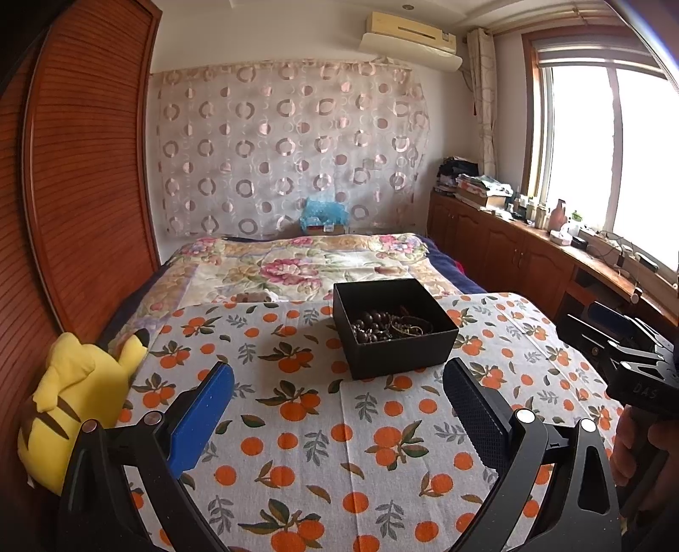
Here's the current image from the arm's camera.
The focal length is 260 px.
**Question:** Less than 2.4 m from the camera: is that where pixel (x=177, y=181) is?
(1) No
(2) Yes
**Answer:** 2

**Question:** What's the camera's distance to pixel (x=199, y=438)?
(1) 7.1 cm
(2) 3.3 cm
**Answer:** 1

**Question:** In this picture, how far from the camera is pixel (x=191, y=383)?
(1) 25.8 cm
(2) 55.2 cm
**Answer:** 1

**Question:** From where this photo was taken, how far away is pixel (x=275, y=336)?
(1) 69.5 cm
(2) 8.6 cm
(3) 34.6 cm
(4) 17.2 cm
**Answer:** 3

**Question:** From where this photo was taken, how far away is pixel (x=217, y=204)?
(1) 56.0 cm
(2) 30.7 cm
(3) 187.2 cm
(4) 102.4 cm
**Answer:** 3

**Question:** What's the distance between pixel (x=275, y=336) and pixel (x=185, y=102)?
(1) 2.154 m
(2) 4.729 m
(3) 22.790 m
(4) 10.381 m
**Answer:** 1

